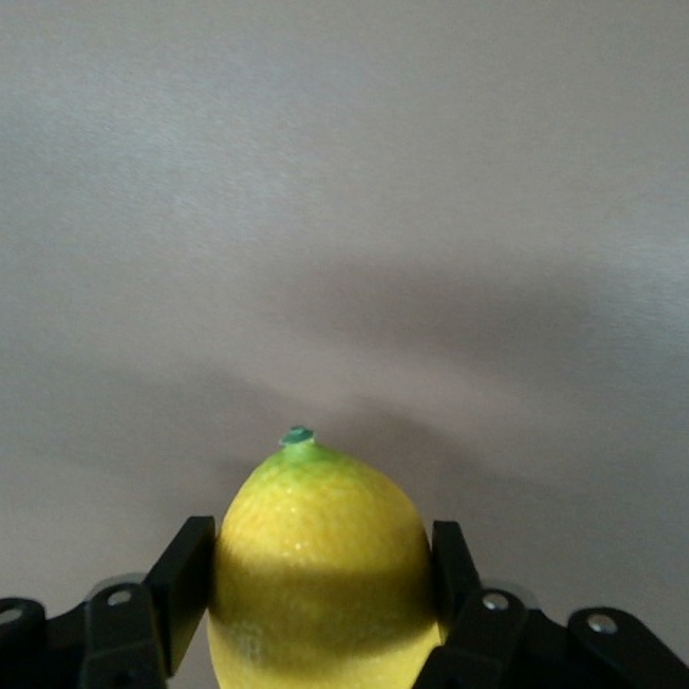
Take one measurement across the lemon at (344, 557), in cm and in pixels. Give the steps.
Actual size ≈ 5.5 cm
Edge pixels: (214, 557), (429, 557)
Size in pixels = 429 - 214 = 215 px
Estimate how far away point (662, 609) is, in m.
0.214
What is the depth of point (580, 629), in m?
0.103
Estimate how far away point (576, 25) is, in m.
0.177
